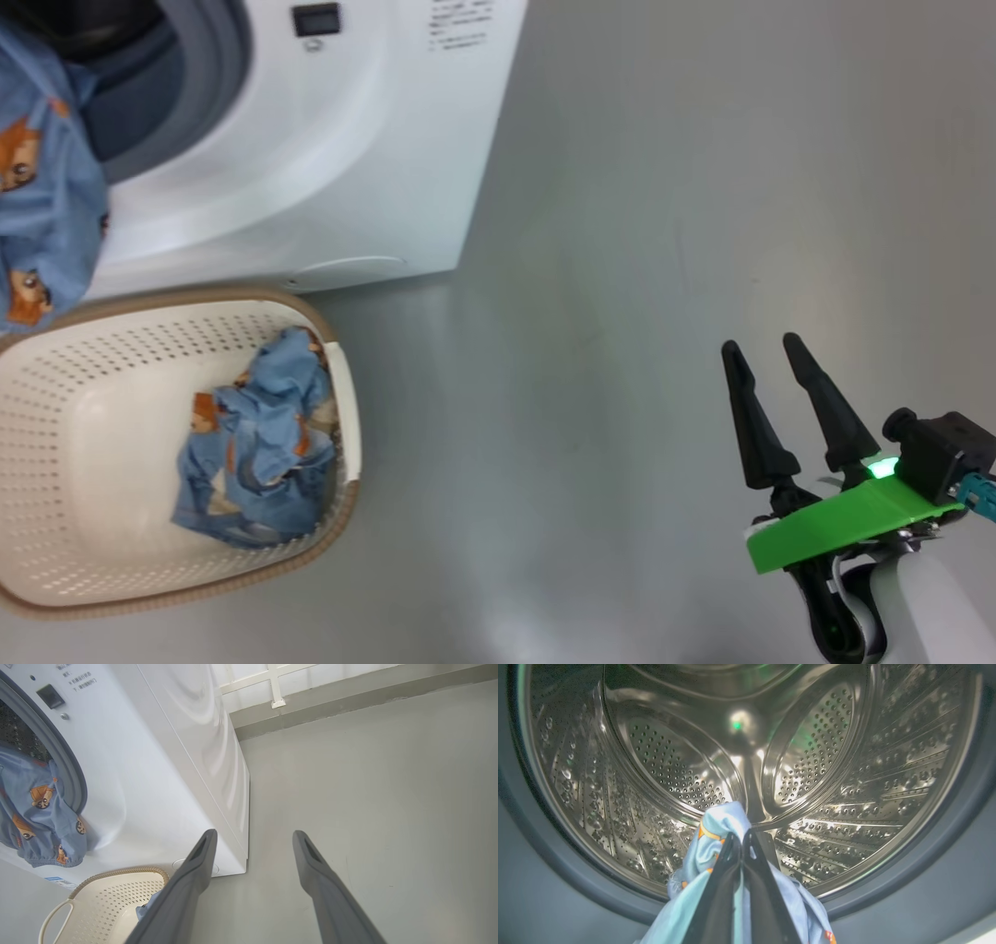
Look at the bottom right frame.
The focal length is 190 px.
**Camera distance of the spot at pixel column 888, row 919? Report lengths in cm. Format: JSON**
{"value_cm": 16}

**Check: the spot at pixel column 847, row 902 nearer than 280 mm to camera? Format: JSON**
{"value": true}

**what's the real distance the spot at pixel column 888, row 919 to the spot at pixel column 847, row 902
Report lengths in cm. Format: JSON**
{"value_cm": 4}

